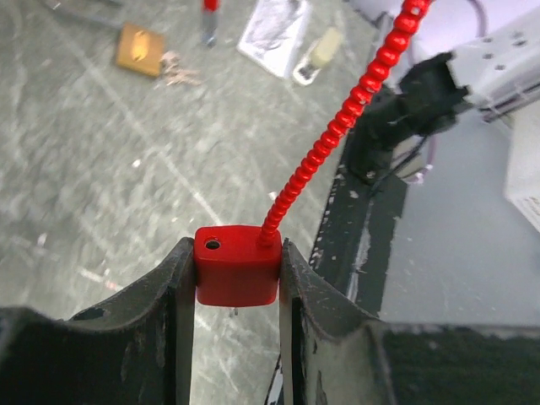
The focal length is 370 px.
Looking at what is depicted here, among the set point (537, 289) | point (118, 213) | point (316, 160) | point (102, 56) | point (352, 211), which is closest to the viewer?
point (316, 160)

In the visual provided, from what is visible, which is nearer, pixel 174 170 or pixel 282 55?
pixel 174 170

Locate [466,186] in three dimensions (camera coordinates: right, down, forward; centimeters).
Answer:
(34.8, -2.9, 65.6)

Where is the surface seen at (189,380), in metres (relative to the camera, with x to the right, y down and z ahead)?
(-0.027, 0.059, 0.118)

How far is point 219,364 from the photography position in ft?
1.141

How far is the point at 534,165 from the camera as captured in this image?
2.198ft

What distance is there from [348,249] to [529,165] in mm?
452

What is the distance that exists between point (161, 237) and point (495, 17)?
0.688m

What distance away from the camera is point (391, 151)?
0.557 meters

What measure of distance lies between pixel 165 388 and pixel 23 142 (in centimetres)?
32.1

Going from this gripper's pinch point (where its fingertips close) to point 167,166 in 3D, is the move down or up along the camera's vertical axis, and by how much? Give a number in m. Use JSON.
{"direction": "up", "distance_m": 0.056}

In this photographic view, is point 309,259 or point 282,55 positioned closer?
point 309,259

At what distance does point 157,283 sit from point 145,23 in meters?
0.420

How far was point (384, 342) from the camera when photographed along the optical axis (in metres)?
0.037

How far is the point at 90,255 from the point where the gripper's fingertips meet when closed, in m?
0.228

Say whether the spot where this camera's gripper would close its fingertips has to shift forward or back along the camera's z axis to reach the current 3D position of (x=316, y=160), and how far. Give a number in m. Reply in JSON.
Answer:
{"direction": "back", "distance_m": 0.041}

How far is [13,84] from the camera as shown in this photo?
32.9 cm

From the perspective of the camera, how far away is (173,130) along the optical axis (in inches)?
15.72

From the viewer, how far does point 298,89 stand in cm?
51.9

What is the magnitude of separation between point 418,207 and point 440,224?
51mm

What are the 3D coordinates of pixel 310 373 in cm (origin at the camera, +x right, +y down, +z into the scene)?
(0.8, 3.3, 7.1)

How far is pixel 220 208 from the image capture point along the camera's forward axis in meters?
0.399

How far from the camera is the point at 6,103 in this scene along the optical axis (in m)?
0.321

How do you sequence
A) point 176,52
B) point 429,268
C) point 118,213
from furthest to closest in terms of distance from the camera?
point 429,268 > point 176,52 > point 118,213

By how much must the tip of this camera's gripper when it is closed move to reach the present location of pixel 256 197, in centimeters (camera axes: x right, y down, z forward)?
(-0.4, -2.4, 27.9)

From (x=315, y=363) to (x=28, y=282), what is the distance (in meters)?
0.307

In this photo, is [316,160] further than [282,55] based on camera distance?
No
